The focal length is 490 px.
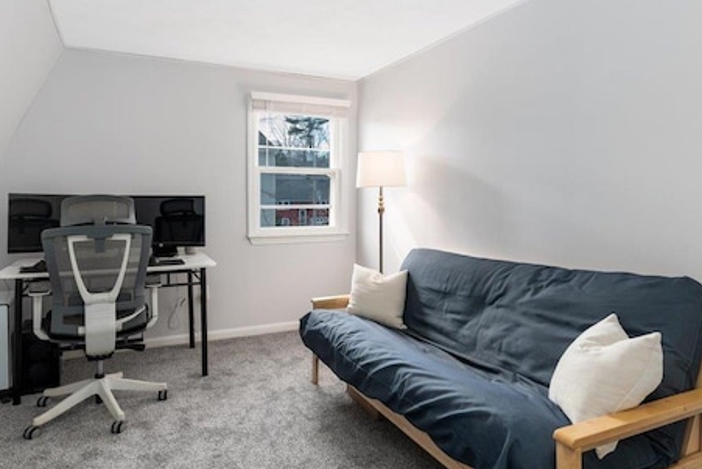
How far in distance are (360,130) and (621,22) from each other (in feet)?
8.54

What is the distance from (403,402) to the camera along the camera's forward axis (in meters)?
1.96

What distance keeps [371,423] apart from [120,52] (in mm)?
3180

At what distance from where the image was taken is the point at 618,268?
2.25 meters

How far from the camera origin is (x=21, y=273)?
116 inches

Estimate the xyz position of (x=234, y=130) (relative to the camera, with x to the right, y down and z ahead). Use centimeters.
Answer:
(-97, -88, 413)

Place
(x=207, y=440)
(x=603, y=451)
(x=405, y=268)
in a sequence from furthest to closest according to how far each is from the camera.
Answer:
(x=405, y=268), (x=207, y=440), (x=603, y=451)

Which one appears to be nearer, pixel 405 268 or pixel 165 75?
pixel 405 268

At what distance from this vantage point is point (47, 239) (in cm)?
249

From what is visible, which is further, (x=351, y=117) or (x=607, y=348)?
(x=351, y=117)

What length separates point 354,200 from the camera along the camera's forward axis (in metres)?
4.61

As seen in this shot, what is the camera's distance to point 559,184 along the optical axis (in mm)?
2512

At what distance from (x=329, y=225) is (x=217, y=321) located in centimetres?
130

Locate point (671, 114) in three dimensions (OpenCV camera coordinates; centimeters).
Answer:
(133, -50, 199)

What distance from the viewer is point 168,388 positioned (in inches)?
124

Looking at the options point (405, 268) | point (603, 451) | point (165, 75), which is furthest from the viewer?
point (165, 75)

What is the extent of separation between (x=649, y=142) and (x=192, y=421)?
2628 mm

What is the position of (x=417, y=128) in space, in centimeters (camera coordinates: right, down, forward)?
(51, -80, 367)

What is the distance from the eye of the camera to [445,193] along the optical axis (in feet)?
11.1

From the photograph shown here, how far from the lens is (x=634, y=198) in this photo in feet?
7.08

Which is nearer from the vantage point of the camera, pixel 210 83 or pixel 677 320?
pixel 677 320

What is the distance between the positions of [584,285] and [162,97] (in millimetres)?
3311

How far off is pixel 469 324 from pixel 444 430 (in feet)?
2.93
